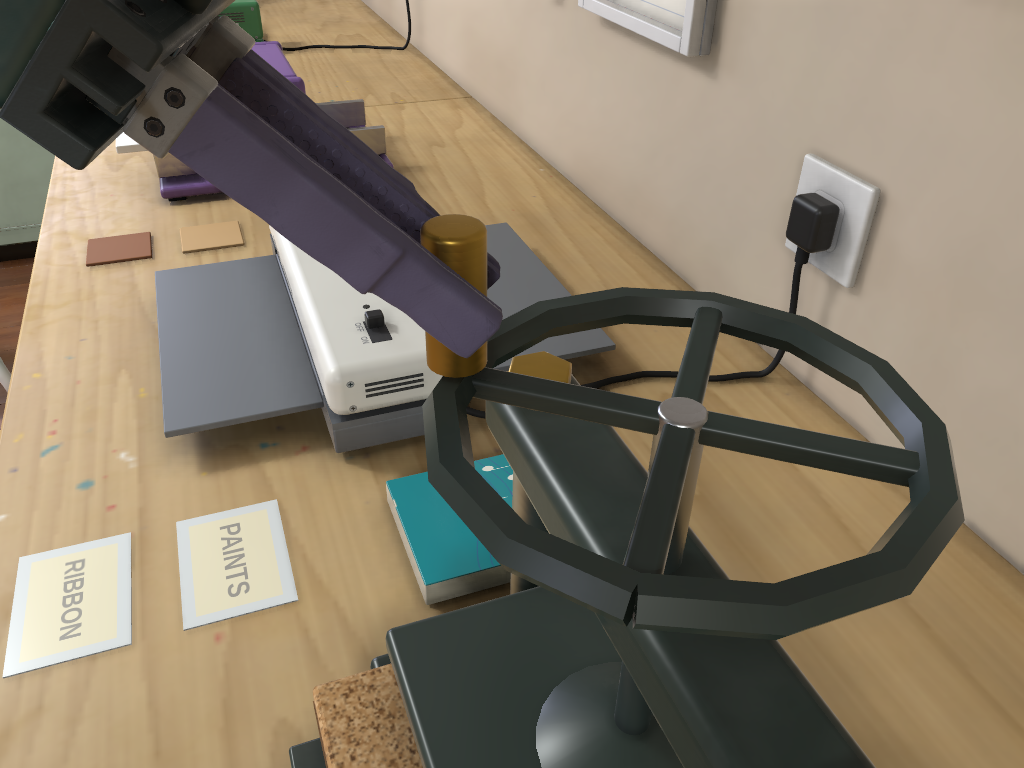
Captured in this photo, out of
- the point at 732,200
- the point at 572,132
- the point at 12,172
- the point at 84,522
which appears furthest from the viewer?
the point at 12,172

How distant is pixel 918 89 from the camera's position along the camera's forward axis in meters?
0.576

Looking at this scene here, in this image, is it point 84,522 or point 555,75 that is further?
point 555,75

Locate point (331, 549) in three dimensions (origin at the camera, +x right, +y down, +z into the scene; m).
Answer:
(-0.124, 0.114, 0.574)

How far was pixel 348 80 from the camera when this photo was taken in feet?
5.050

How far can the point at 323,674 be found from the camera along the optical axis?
492 millimetres

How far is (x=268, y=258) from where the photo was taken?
2.855ft

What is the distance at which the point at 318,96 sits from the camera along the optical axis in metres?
1.453

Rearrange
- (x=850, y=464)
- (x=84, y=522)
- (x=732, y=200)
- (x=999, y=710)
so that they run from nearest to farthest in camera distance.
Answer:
(x=850, y=464)
(x=999, y=710)
(x=84, y=522)
(x=732, y=200)

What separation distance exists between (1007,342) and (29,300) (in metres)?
0.873

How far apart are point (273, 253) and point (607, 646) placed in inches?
25.64

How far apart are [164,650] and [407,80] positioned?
4.162ft

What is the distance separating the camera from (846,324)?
0.689 meters

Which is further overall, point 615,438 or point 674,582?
point 615,438

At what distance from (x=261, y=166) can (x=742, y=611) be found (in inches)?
6.30

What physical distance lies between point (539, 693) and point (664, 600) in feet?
0.669

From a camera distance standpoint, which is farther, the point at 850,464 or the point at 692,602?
the point at 850,464

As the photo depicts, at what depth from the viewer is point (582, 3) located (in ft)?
3.163

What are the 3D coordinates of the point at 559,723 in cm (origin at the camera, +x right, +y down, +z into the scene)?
(2.0, 14.6, 35.9)

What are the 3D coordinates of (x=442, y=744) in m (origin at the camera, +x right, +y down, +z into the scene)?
(-0.030, 0.154, 0.356)

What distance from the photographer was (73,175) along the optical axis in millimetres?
1132

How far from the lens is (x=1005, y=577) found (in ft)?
1.847

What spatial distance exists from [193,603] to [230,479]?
121mm
